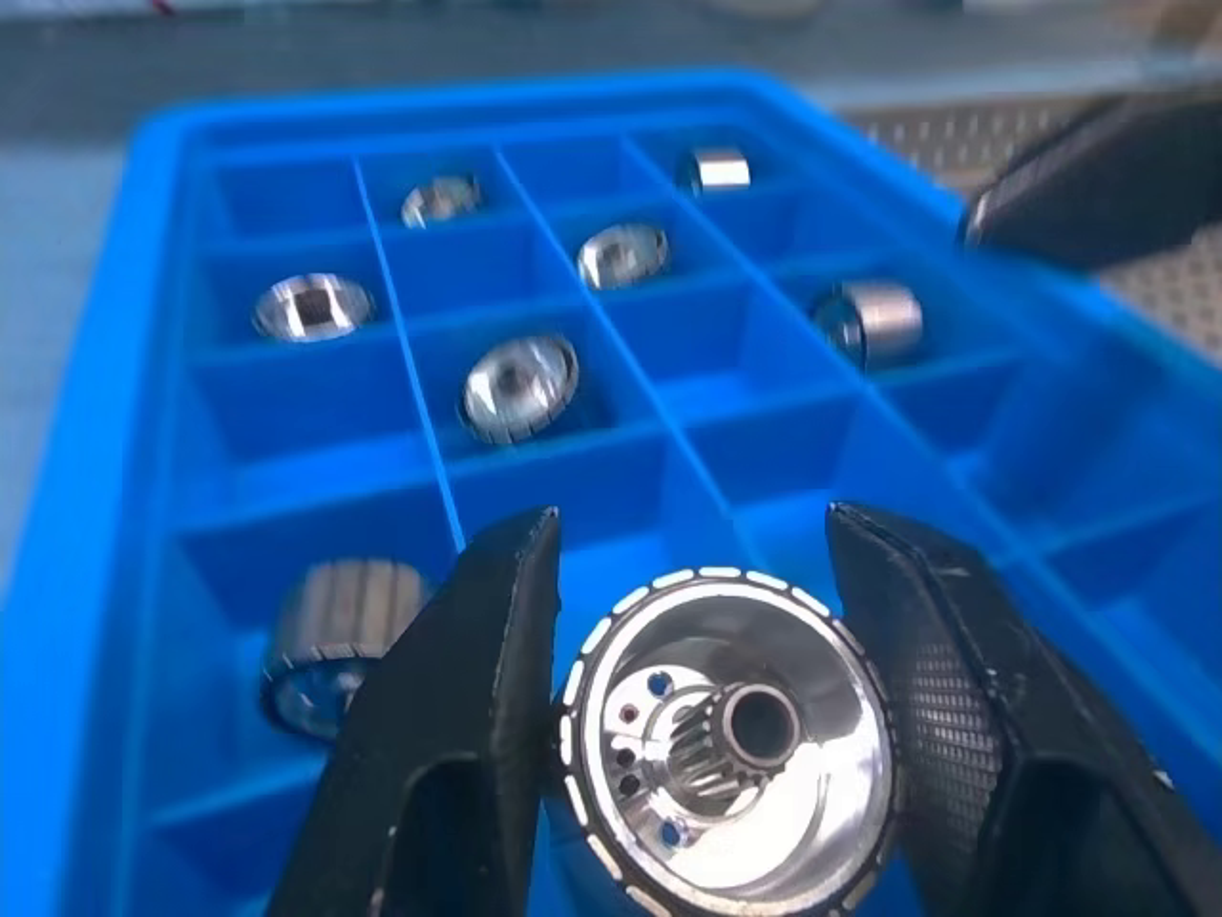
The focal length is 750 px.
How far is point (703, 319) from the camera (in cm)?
23.2
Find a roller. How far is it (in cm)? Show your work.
Location: (726, 755)
Endpoints: (558, 742), (890, 742)
Apparent size = 890 - 558 = 332 px
Actual size ~ 3.8 cm
Depth = focal length * actual size / apparent size = 750 * 3.8 / 332 = 8.6 cm
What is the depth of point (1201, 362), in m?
0.17
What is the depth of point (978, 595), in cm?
7.6
